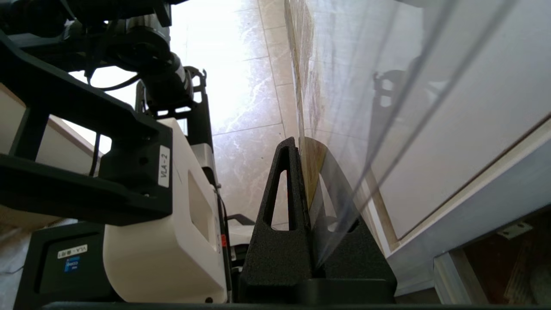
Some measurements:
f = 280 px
closest between the spot at (418, 175) and the spot at (41, 235) - the spot at (41, 235)
closest between the spot at (271, 56) and the spot at (440, 171) - the spot at (440, 171)
closest between the spot at (143, 228) and the spot at (407, 281) - the spot at (143, 228)
the spot at (41, 235) → the spot at (261, 19) length - 213.5 cm
depth to the spot at (261, 19) - 218.4 cm
estimated 3D distance, the spot at (271, 56) to the spot at (440, 171) - 152.2 cm
